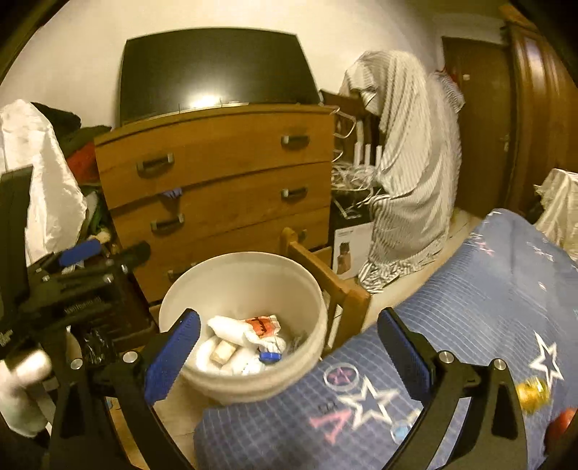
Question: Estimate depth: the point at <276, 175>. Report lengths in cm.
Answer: Approximately 70.7 cm

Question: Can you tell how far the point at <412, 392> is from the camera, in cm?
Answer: Approximately 6.7 cm

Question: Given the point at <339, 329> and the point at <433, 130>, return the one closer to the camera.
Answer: The point at <339, 329>

